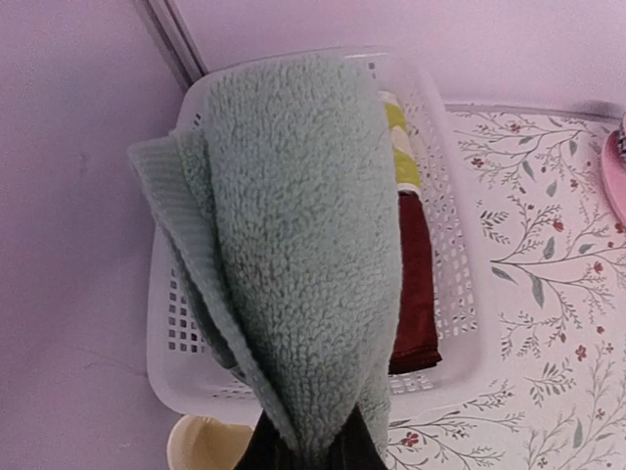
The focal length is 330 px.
Comparing how far the surface at (503,450) and the surface at (393,217) are from the camera, the nearer is the surface at (393,217).
The camera sees the surface at (55,23) at a depth of 7 inches.
The distance from the camera to the surface at (57,434) is 7 inches.
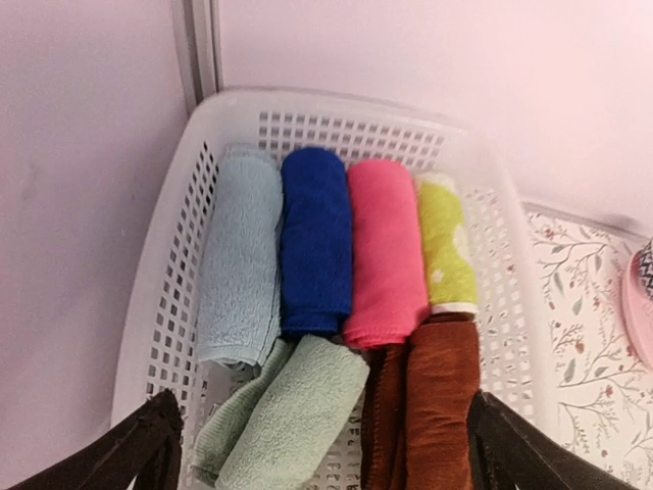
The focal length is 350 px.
Comparing how far the surface at (137,166) and the surface at (598,213) are from the camera, the nearer is the surface at (137,166).
The camera sees the surface at (196,265) at a depth of 9 inches.
The distance from the camera to the surface at (397,327) is 9 inches.
